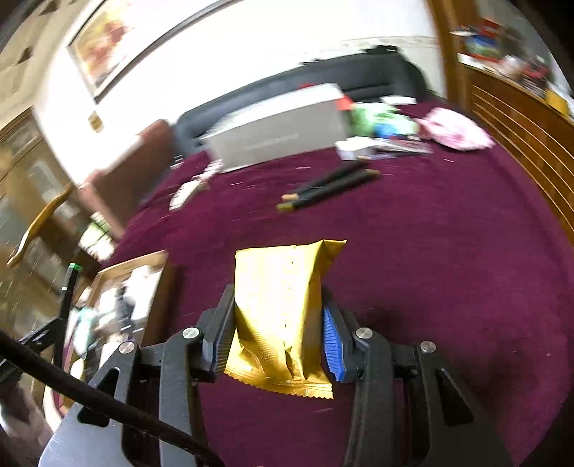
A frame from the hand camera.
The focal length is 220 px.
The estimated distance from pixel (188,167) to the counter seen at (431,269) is 0.625 m.
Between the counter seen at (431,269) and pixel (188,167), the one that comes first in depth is the counter seen at (431,269).
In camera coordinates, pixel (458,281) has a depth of 0.154 m.
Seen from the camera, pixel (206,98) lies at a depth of 1.317 m.
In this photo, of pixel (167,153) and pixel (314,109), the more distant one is pixel (167,153).
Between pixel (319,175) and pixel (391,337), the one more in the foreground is pixel (391,337).
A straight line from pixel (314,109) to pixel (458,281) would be 0.332 m long.
